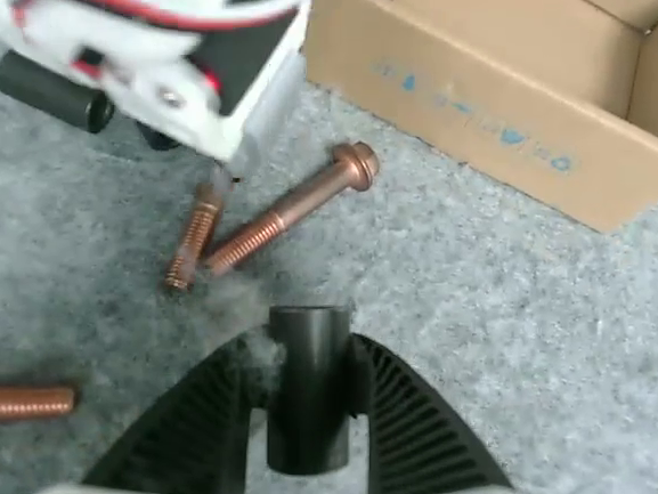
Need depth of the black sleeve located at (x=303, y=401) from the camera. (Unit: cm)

11 centimetres

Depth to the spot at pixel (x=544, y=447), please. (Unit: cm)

18 centimetres

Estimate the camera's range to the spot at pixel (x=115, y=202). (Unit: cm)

18 centimetres

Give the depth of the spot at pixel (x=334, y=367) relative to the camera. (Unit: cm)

11 centimetres

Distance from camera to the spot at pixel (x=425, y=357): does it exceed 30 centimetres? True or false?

false

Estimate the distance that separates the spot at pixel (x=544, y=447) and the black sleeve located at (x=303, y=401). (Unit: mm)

107 millimetres

